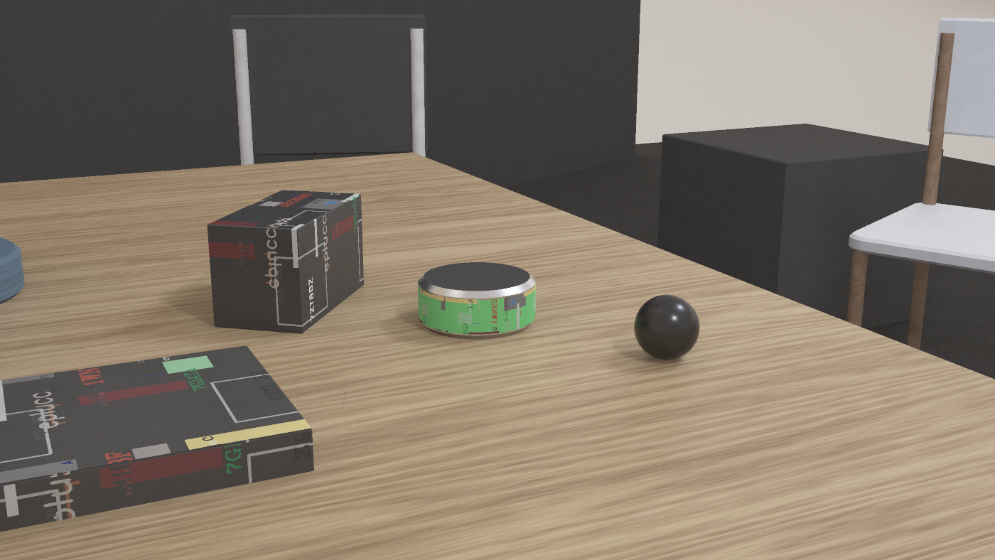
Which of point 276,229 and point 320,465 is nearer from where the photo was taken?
point 320,465

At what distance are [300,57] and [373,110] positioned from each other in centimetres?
19.2

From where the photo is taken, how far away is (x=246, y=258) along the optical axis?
77.0 centimetres

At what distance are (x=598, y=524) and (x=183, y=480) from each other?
202mm

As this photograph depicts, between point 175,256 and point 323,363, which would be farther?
point 175,256

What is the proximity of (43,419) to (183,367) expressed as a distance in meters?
0.09

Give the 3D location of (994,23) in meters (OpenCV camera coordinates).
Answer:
(1.002, -0.516, 2.217)

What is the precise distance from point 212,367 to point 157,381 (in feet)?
0.11

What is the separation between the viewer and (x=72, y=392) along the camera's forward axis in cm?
60.6

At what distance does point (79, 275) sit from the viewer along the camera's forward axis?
92.3 centimetres

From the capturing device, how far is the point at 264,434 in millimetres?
552

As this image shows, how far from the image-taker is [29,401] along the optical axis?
1.948 ft

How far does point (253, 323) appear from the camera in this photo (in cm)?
78.2

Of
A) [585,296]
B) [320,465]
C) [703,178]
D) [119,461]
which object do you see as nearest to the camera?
[119,461]

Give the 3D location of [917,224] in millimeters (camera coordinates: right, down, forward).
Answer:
(834, -111, 2185)

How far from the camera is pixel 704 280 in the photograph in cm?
91.1

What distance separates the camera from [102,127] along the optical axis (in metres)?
3.34
